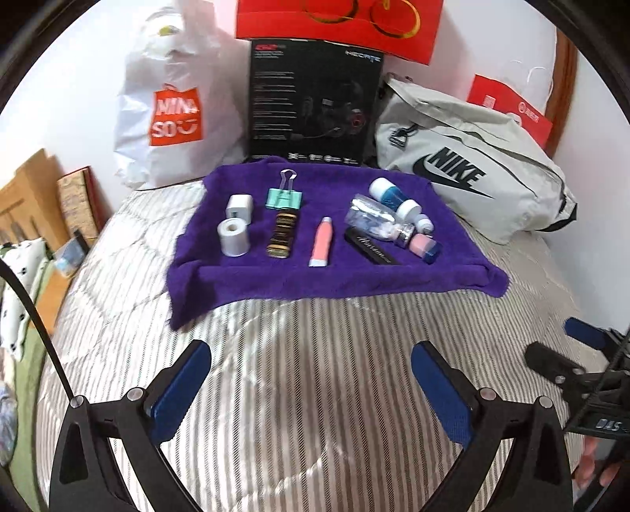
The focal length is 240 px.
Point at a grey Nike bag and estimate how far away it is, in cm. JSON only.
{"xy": [486, 167], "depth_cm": 27.8}
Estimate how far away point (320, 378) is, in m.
0.182
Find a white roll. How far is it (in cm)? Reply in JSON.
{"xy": [232, 230], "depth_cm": 24.5}
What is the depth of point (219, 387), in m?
0.168
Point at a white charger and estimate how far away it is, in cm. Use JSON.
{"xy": [241, 203], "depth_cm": 27.0}
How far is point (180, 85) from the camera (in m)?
0.200
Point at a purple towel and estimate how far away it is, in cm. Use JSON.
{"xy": [204, 279], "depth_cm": 19.5}
